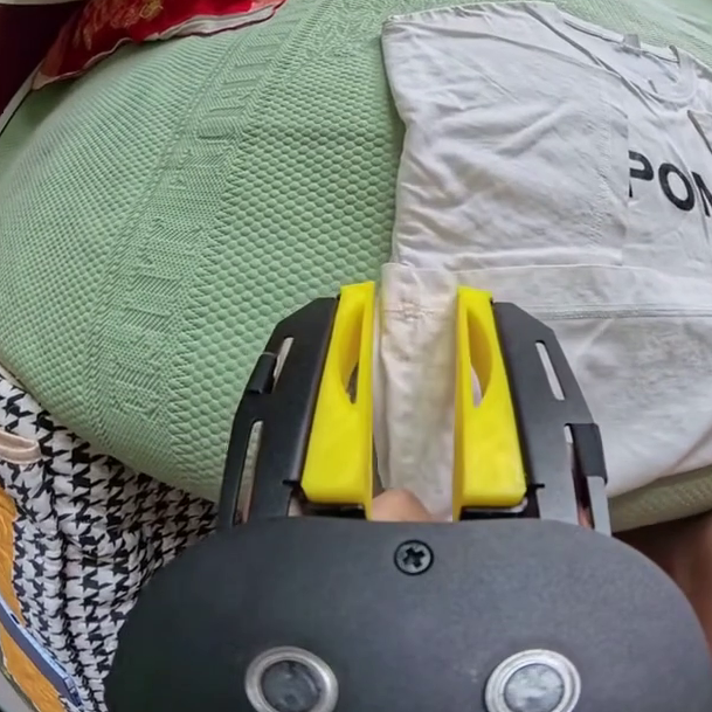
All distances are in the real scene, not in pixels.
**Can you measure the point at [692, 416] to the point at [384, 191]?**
About 263 millimetres, straight-line.

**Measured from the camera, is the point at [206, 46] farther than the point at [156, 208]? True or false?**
true

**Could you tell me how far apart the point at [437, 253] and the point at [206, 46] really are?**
That's roughly 371 millimetres.

